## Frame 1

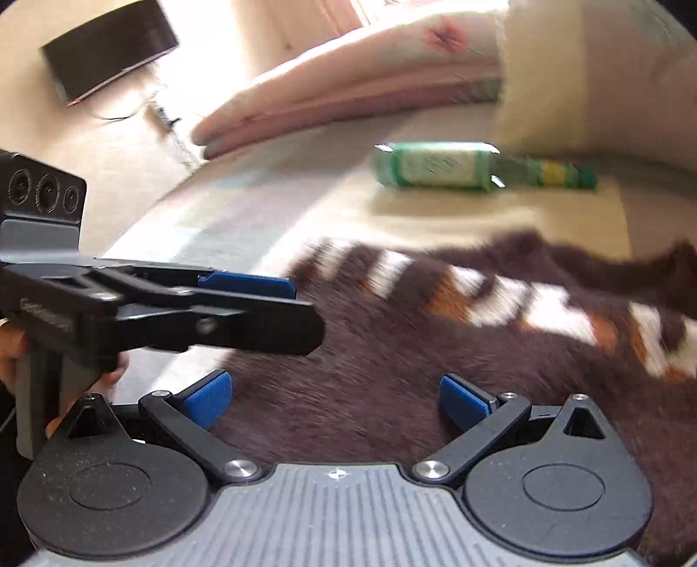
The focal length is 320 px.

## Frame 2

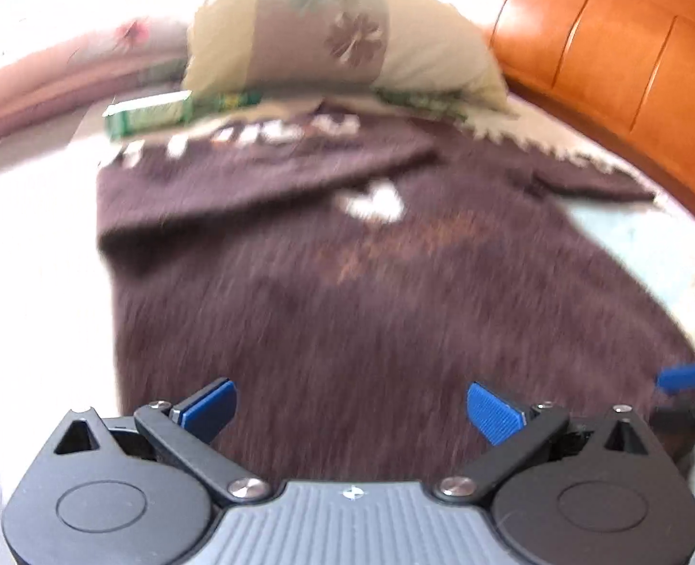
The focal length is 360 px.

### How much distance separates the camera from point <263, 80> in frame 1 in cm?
71.3 centimeters

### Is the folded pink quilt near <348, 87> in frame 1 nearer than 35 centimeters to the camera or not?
nope

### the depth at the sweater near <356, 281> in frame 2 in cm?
24.0 centimeters

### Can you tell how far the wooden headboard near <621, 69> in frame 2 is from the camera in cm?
56.5 centimeters

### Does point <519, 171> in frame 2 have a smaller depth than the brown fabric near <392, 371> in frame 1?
nope

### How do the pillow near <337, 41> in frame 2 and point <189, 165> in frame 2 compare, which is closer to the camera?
point <189, 165> in frame 2

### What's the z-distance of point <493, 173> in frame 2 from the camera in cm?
38.3 centimeters

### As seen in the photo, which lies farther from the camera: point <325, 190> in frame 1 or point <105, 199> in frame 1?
point <105, 199> in frame 1

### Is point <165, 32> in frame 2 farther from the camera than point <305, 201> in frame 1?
yep

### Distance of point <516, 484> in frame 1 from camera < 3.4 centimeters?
nope

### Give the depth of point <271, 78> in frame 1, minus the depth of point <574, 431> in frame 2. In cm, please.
61.1 centimeters

